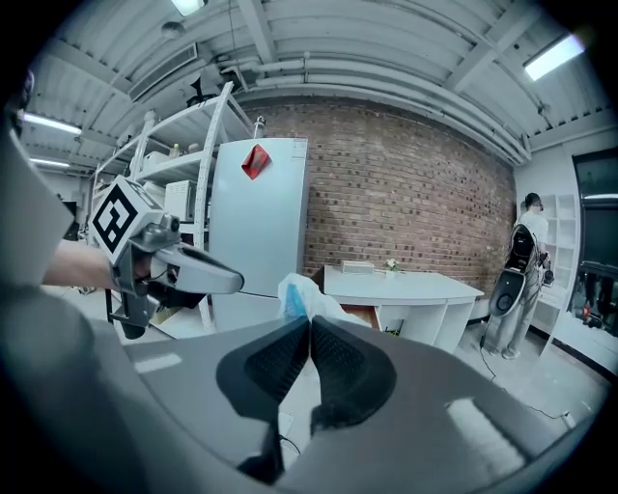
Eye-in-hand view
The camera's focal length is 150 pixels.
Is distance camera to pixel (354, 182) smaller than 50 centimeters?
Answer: no
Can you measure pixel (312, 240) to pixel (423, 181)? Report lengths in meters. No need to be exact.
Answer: 1.26 meters
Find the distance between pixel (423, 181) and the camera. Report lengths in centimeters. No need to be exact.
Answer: 118 centimeters
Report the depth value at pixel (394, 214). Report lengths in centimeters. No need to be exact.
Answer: 124 centimeters
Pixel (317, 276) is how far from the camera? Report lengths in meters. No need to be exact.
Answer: 1.35 meters
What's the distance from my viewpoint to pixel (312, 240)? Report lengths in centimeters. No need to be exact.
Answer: 132 centimeters
